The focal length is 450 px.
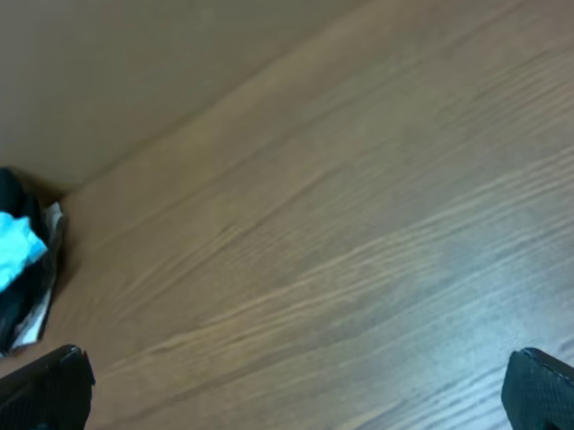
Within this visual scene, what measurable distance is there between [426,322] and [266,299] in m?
0.191

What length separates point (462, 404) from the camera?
38.3 cm

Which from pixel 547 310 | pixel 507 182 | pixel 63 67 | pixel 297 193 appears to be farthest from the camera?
pixel 63 67

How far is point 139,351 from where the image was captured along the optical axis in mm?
599

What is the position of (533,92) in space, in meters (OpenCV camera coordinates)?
(0.267, -0.133, 0.469)

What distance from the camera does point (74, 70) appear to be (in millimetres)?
655

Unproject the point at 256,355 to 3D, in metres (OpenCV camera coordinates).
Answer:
(-0.033, 0.159, 0.507)

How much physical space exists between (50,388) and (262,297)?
45.9 centimetres

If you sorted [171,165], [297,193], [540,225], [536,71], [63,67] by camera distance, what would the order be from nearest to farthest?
[540,225], [536,71], [297,193], [63,67], [171,165]

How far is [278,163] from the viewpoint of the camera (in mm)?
615

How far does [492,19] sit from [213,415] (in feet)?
1.894

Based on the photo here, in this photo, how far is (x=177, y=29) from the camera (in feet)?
2.094

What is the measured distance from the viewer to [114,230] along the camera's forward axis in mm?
740

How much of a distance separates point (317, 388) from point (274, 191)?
0.847 ft

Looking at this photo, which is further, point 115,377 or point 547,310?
point 115,377

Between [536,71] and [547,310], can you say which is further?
[536,71]

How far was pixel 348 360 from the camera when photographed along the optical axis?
0.450 metres

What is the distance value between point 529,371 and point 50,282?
2.609 feet

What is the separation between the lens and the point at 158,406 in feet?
1.788

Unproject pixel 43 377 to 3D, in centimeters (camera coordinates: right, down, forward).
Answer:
(-4.3, 2.9, 7.9)

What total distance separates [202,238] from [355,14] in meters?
0.409

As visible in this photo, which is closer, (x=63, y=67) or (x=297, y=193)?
(x=297, y=193)

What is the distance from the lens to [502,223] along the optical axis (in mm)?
428
